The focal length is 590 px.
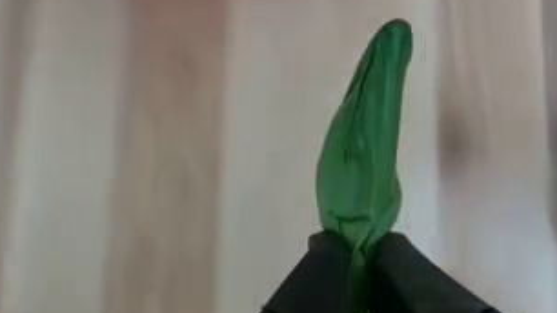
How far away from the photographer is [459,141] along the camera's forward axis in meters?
0.23

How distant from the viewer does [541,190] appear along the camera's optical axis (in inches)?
8.87

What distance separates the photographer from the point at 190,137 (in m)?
0.25

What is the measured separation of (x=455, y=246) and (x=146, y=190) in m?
0.13

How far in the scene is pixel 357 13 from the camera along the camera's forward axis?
0.818ft

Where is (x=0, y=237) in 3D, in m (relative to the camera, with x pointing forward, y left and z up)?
(0.253, 0.116, -0.034)

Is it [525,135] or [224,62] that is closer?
[525,135]

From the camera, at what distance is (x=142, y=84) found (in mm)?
257

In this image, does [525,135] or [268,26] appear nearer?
[525,135]

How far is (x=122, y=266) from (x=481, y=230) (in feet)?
0.47

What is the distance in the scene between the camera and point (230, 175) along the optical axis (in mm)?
244

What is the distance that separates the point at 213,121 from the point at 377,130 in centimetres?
15.4

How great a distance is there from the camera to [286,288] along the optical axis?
0.266 ft

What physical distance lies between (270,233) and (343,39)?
8.6 centimetres

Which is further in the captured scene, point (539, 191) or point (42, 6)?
point (42, 6)

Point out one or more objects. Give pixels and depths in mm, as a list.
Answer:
- slim green leaf (366,148): 102 mm

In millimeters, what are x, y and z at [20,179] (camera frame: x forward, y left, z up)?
(257, 110, -10)

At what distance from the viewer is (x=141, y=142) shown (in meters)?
0.25
